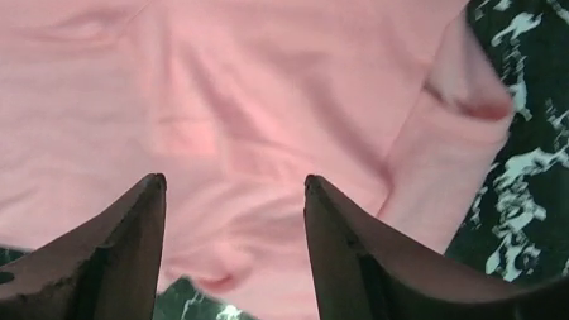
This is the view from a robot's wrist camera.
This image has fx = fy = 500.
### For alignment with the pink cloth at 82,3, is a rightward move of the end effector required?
no

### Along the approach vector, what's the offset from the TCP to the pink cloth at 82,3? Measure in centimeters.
Looks like 17.7 cm.

